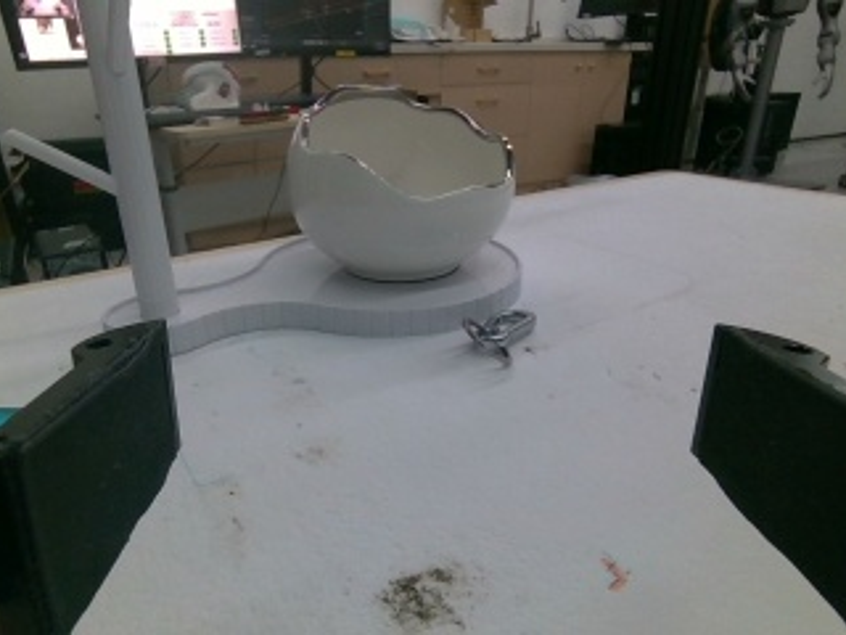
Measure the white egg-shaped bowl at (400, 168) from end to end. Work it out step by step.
Physical size ≈ 12.7 cm
Edges: (288, 153), (501, 224)
Apparent size = √((501 − 288)² + (224 − 153)²) = 225 px
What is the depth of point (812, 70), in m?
4.051
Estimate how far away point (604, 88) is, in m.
3.304
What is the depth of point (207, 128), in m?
1.425
